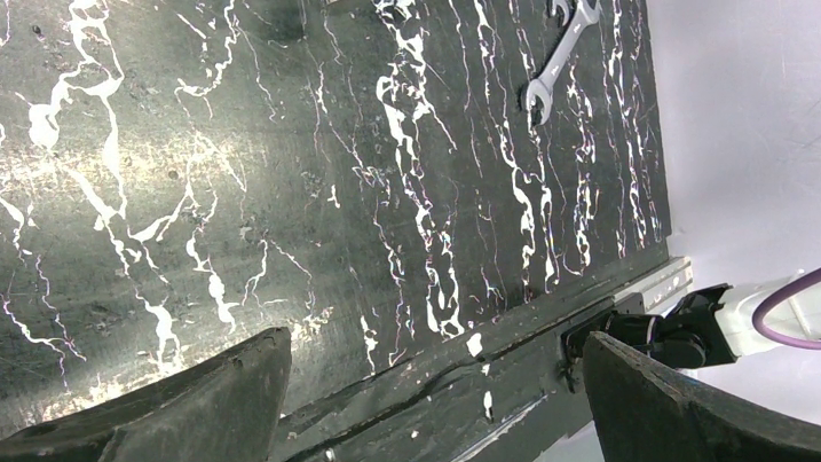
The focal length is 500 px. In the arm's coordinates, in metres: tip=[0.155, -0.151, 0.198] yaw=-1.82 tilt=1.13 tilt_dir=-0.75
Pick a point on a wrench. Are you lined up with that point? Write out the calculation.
Wrench: pixel (543, 79)
Going straight down, the gripper lands at: (200, 318)
Offset right in the image ≈ 0.331 m
Offset up in the image ≈ 0.241 m
Image right, in the arm's axes = (cos(yaw), sin(yaw)) = (cos(-1.82), sin(-1.82)) = (-0.247, -0.969)
Image up, in the arm's axes = (-sin(yaw), cos(yaw)) = (0.969, -0.247)
Move = offset right × image right + offset up × image up = 0.331 × (-0.247, -0.969) + 0.241 × (0.969, -0.247) = (0.152, -0.380) m
Goal = tip + move = (0.155, -0.151) + (0.152, -0.380) = (0.307, -0.531) m
Distance to move = √(0.152² + (-0.380)²) = 0.409 m
Lined up (within 0.02 m)? 0.409 ≥ 0.02, so no
